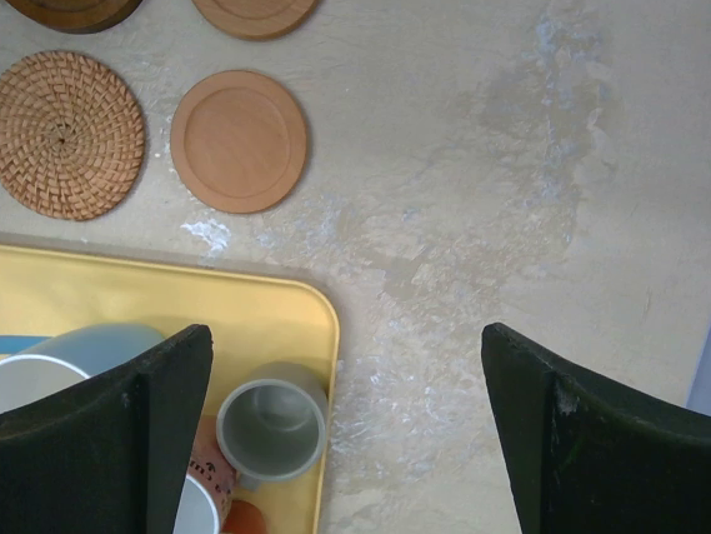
the grey cup at (273,425) observed depth (centimeters) ... 34
point (238,204) range from camera (centimeters) ... 32
depth at point (659,99) (centimeters) ... 32
distance from camera to point (534,398) (centimeters) ... 11
camera-to-point (354,49) distance (centimeters) ... 32
point (99,45) camera distance (centimeters) ... 32
sensor-to-point (564,54) distance (centimeters) ... 31
point (529,307) camera range (centimeters) ... 34
